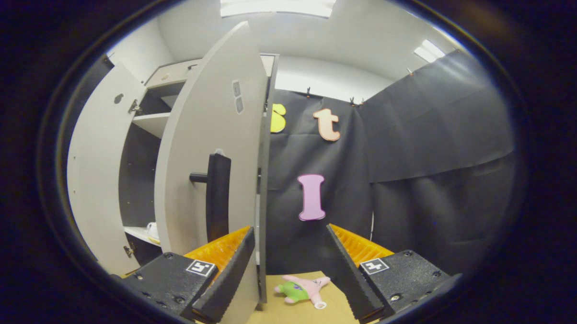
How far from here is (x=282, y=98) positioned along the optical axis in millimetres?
1041

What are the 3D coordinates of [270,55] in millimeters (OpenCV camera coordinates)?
(-65, -468, 448)

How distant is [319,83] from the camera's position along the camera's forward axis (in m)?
1.176

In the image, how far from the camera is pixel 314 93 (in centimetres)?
112.6

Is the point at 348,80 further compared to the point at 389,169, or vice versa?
the point at 348,80

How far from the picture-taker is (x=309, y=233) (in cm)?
82.6

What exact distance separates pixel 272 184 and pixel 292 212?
0.215m

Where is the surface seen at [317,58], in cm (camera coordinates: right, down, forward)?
(33.4, -135.9, 136.0)

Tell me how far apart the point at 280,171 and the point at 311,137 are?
0.327 meters

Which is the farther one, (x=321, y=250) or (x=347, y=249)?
(x=321, y=250)

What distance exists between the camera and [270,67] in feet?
1.393

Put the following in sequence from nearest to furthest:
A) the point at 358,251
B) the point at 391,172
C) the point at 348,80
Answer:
the point at 358,251 < the point at 391,172 < the point at 348,80

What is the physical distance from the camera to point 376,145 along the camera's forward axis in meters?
0.896

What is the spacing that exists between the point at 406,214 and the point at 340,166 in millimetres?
549

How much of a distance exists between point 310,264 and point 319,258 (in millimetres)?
75

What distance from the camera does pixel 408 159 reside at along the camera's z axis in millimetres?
641

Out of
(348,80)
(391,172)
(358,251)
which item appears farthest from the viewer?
(348,80)

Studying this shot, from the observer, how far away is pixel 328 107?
42.64 inches

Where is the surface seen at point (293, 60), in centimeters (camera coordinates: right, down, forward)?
(5.5, -121.9, 127.0)

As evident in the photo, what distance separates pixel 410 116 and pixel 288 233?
1.055 metres

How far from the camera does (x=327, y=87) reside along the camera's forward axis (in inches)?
46.02

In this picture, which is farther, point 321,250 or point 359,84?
point 359,84

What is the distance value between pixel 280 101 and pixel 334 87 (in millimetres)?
559
